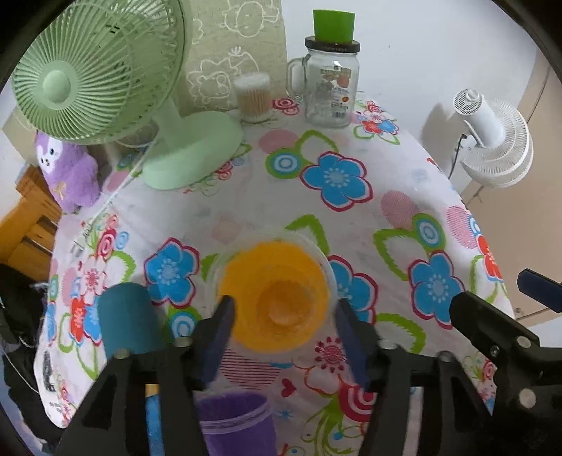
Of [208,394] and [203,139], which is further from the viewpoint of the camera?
[203,139]

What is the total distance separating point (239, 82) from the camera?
0.253 m

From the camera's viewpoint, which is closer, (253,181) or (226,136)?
(253,181)

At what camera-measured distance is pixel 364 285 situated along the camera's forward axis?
19.0cm

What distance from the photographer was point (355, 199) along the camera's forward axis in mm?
231

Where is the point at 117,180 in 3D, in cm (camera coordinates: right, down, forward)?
(-29.5, -11.4, 29.0)

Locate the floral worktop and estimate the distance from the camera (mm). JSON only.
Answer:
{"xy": [351, 218], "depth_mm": 221}

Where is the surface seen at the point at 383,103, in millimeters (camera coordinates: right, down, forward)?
(247, -347, 405)

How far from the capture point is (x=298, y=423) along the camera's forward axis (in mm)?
140

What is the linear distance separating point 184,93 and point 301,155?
24.6 cm

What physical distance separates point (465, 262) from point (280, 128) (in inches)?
12.43

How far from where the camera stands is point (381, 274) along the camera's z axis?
7.58 inches

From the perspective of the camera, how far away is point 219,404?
0.135 meters

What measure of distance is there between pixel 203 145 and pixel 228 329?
259 mm

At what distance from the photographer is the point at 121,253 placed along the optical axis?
0.741 ft

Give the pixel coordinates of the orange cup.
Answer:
[277,298]

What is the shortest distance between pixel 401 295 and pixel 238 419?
17.4cm

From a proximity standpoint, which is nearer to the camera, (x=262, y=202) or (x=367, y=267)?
(x=367, y=267)

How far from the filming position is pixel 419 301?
177 millimetres
